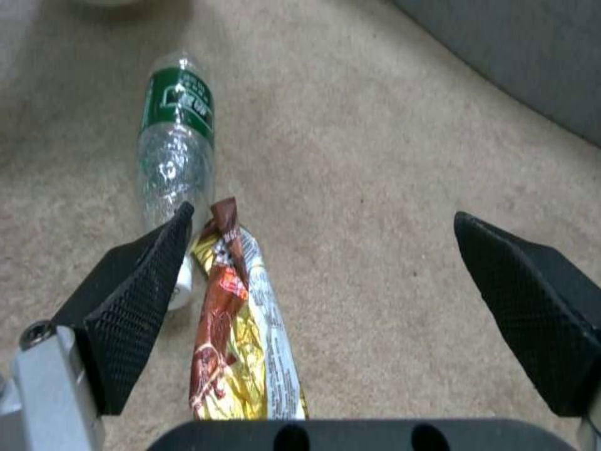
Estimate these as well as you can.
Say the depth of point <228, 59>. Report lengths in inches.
15.3 in
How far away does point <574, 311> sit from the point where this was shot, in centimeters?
7.1 cm
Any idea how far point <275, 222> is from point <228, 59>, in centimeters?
20.1 cm
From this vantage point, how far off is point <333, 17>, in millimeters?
494 mm
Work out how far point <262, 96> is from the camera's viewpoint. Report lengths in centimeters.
36.7 cm
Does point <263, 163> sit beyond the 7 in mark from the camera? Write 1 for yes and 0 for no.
1
